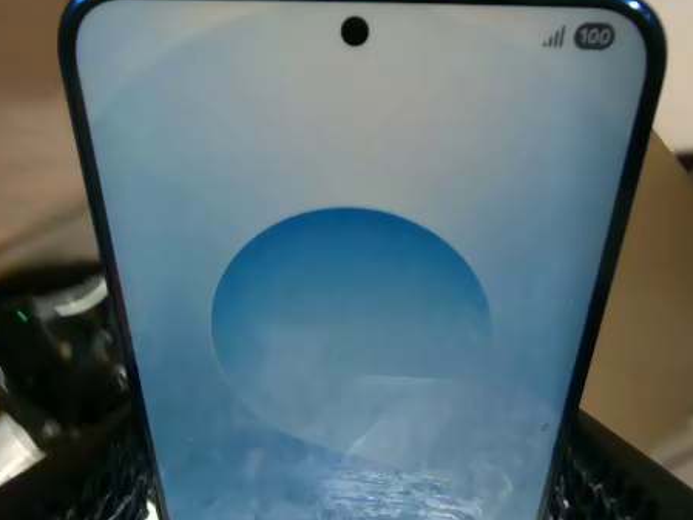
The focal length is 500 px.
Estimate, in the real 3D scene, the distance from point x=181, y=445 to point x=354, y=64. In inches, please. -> 2.8 in
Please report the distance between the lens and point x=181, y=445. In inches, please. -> 3.6 in
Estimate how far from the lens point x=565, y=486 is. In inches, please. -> 3.3 in
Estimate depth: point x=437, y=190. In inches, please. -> 2.7 in
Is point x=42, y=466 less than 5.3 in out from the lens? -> Yes
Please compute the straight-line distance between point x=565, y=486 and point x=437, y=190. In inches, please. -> 2.2 in
